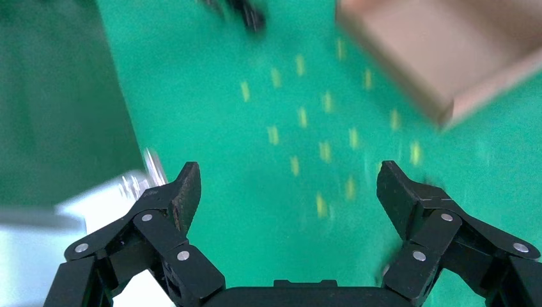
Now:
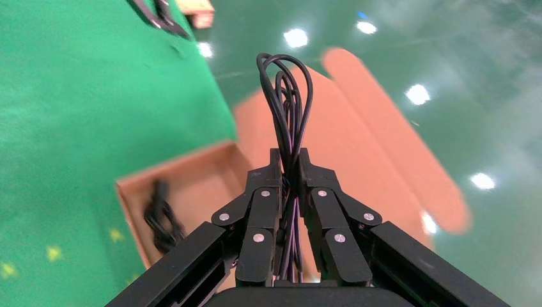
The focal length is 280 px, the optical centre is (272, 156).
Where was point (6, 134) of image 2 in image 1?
out of view
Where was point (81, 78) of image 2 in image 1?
out of view
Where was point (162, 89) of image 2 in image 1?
out of view
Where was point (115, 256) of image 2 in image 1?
[330, 56]
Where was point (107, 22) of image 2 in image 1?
out of view
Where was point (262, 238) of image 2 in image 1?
on the gripper
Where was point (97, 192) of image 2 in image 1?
[304, 13]
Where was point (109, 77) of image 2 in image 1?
out of view
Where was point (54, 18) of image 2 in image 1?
out of view
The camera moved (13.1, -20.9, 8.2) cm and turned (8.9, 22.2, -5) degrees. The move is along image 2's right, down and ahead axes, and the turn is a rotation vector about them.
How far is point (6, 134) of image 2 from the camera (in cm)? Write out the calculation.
In image 1: out of view, so can't triangulate
Depth by eye ≈ 37.5 cm
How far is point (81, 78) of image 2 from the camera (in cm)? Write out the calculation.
In image 1: out of view, so can't triangulate
Depth by eye ≈ 45.0 cm
